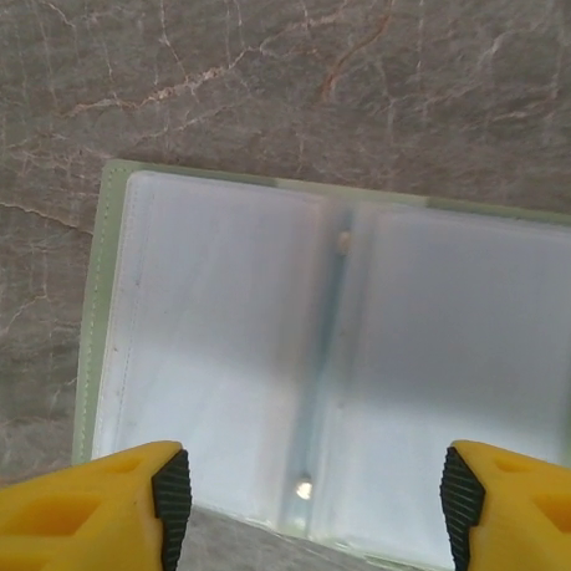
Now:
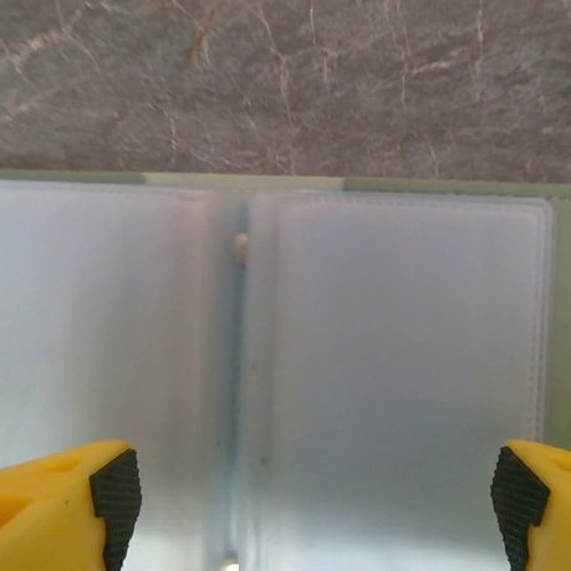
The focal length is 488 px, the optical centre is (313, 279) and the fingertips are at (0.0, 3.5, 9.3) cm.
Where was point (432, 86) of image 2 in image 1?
[509, 131]
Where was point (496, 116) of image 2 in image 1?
[560, 159]
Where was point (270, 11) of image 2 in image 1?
[386, 63]
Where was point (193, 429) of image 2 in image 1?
[289, 376]
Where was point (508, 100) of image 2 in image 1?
out of view
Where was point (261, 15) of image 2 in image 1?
[379, 65]
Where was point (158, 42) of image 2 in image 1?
[298, 81]
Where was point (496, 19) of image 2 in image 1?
[569, 81]
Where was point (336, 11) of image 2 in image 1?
[438, 67]
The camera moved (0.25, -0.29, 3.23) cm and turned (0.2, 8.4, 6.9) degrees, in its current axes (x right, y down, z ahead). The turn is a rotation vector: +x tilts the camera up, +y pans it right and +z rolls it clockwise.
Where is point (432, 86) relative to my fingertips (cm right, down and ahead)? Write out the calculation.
Same point in image 1: (509, 131)
Lens distortion: small
With the camera's turn undone = (509, 131) rotated by (-0.2, -8.4, -6.9) degrees = (412, 122)
Shift in y = 122 - 86 = 36 px
Pixels from centre = 122 - 279 = -157 px
Depth = (focal length * move down - pixels from centre * move ahead) / shift = (488 * (-0.29) - (-157) * 3.23) / 36 = (-141.52 - (-507.11)) / 36 = 365.59 / 36 = 10.2 cm
Right of the camera = (x - centre x) * depth / focal length = (432 - 313) * 10.2 / 488 = 2.5 cm
Down from the camera = (y - centre y) * depth / focal length = (86 - 279) * 10.2 / 488 = -4.0 cm
Offset = (right, down, depth) - fingertips = (2.5, -4.0, 10.2) - (0.0, 3.5, 9.3) = (2.5, -7.5, 0.9) cm
Would closing now pinch that exact spot? no
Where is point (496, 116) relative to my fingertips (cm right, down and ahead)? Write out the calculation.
Same point in image 1: (560, 159)
Lens distortion: small
With the camera's turn undone = (560, 159) rotated by (-0.2, -8.4, -6.9) degrees = (461, 145)
Shift in x = 461 - 496 = -35 px
Pixels from centre = 461 - 313 = 148 px
Depth = (focal length * move right - pixels from centre * move ahead) / shift = (488 * 0.25 - 148 * 3.23) / (-35) = (122 - 478.04) / (-35) = -356.04 / (-35) = 10.2 cm
Right of the camera = (x - centre x) * depth / focal length = (496 - 313) * 10.2 / 488 = 3.8 cm
Down from the camera = (y - centre y) * depth / focal length = (116 - 279) * 10.2 / 488 = -3.4 cm
Offset = (right, down, depth) - fingertips = (3.8, -3.4, 10.2) - (0.0, 3.5, 9.3) = (3.8, -6.9, 0.9) cm
Would closing now pinch that exact spot? no
